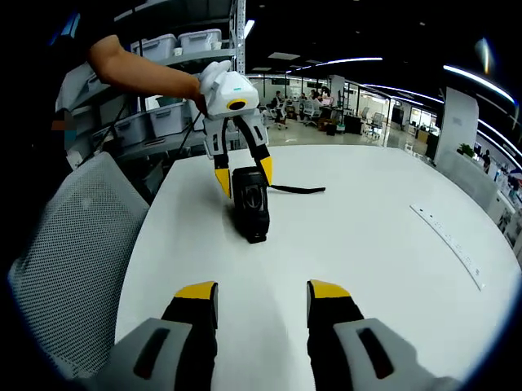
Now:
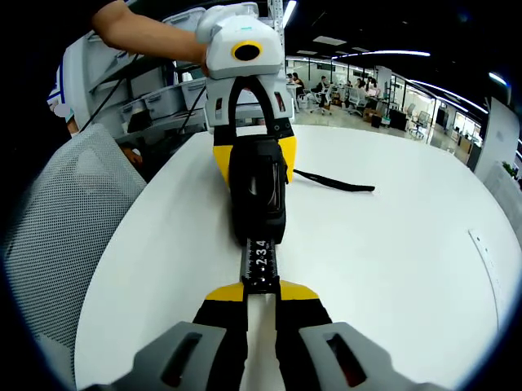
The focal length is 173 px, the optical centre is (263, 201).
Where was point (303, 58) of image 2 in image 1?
[257, 75]
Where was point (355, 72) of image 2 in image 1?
[308, 83]
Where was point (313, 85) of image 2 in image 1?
[268, 101]
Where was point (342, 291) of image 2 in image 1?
[310, 248]
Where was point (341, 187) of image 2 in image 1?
[300, 192]
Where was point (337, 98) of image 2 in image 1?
[292, 111]
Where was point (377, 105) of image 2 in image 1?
[331, 114]
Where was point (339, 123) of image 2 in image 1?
[296, 136]
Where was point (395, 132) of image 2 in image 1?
[351, 137]
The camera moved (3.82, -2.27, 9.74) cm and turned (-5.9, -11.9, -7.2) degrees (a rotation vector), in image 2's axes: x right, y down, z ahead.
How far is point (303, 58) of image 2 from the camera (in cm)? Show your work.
Match in image 1: (257, 75)
Lens distortion: too large to triangulate
Depth ≈ 407.5 cm
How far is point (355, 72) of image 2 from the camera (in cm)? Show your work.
Match in image 1: (308, 83)
Lens distortion: too large to triangulate
Depth ≈ 397.7 cm
